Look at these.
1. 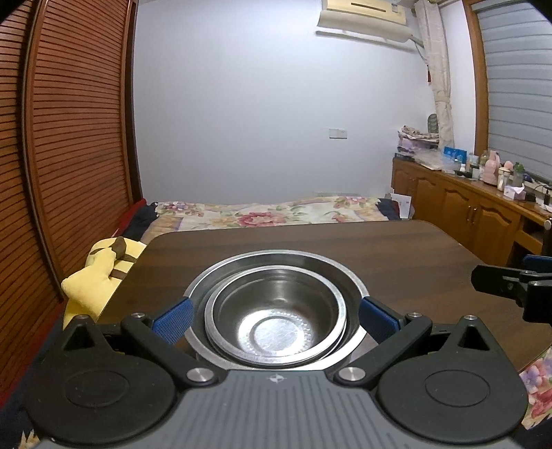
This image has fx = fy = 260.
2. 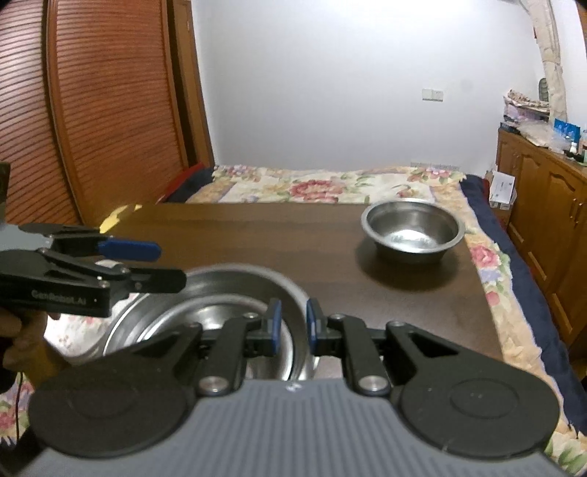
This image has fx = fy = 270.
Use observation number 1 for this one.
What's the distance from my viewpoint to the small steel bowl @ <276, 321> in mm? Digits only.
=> 265
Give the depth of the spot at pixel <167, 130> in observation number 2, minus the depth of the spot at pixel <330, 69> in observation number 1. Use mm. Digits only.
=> -685
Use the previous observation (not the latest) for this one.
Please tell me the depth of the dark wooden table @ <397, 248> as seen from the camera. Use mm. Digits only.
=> 482
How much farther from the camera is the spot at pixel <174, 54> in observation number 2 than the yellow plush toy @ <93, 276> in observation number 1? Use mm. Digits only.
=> 630
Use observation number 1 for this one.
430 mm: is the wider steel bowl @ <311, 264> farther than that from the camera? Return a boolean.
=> false
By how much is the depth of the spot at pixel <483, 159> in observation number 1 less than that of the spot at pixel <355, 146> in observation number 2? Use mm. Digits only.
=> 698
